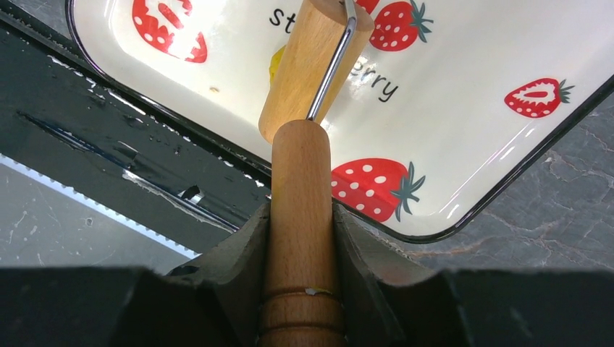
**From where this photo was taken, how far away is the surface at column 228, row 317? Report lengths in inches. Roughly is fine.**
3 inches

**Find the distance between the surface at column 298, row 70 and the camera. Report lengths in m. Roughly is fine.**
0.17 metres

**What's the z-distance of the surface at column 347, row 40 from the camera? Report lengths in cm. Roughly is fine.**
16 centimetres

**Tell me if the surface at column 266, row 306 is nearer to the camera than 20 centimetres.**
yes

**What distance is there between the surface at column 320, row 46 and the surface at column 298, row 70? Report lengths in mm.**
18 millimetres

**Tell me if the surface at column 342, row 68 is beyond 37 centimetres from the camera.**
no

